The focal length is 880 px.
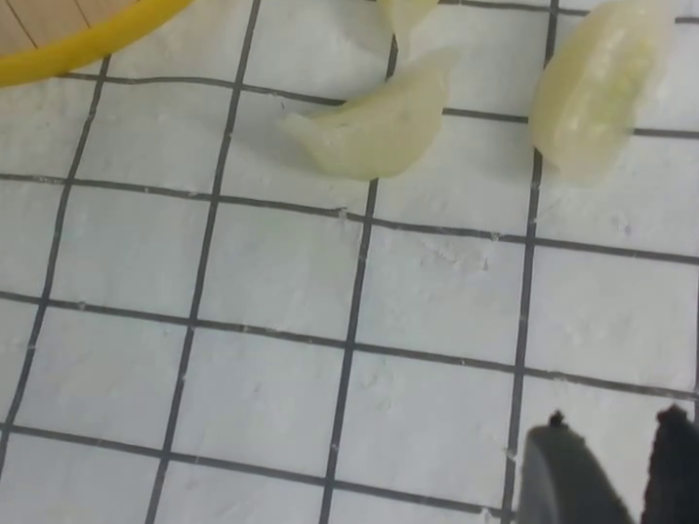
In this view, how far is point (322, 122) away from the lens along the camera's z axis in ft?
0.831

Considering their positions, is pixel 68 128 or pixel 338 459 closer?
pixel 338 459

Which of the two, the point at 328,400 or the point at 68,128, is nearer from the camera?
the point at 328,400

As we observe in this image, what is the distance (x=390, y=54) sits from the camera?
0.295 metres

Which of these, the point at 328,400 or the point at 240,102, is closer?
the point at 328,400

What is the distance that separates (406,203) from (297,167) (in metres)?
0.037

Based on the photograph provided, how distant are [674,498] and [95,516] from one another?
18.8cm

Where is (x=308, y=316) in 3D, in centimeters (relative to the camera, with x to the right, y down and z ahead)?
(-1.2, 1.7, 26.6)

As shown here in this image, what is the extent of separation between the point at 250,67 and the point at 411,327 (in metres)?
0.104

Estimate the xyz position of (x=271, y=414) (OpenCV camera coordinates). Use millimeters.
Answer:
(-23, 45, 257)

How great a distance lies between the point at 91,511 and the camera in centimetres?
24.9

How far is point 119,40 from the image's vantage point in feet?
0.980

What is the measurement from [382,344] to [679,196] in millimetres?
99

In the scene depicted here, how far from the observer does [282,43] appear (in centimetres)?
29.8

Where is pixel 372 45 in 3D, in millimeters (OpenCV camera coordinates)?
(7, -72, 296)

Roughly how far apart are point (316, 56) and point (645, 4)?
100mm

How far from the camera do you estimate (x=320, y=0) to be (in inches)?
11.93

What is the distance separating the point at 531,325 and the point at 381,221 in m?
0.054

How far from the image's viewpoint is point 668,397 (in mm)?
255

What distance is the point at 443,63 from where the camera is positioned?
28.9 centimetres

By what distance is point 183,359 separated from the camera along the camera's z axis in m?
0.263
